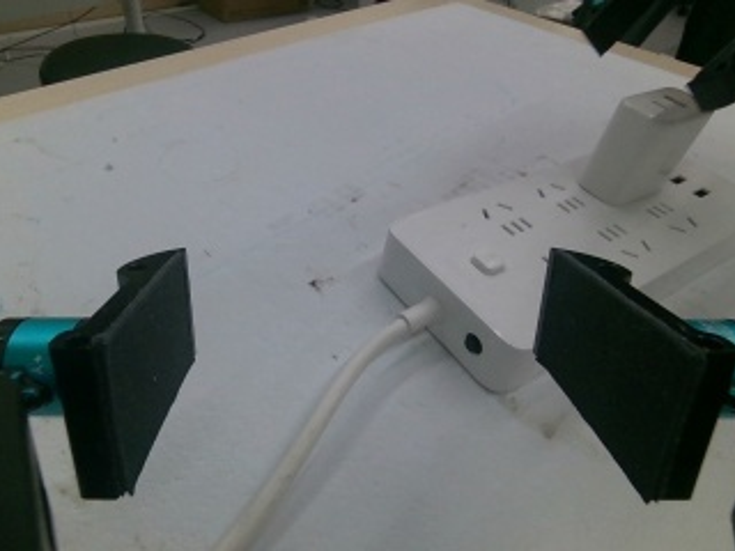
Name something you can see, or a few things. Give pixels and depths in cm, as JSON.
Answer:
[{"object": "white charger", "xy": [639, 143], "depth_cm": 25.4}]

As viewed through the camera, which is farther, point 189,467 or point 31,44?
point 31,44

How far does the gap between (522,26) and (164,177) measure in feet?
1.642

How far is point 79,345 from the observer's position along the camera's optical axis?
65 mm

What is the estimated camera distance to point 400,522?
0.162 meters

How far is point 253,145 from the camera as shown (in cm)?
32.8

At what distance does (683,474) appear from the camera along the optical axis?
7.5 cm

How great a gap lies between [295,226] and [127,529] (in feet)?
0.551

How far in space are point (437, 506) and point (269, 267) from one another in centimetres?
13.2

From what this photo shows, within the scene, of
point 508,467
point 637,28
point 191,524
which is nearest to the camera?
point 191,524

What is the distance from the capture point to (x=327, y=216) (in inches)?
11.11

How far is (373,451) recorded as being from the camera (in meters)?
0.179

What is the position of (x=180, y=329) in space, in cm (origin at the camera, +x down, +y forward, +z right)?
(1.1, 9.5, -3.7)

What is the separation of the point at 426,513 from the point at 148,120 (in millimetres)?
304

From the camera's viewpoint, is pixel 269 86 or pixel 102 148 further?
pixel 269 86

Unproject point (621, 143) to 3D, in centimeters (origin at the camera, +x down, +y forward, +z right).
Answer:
(-6.6, 26.0, 12.6)

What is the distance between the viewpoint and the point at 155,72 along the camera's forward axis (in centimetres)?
39.4

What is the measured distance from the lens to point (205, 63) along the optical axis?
41.7 centimetres
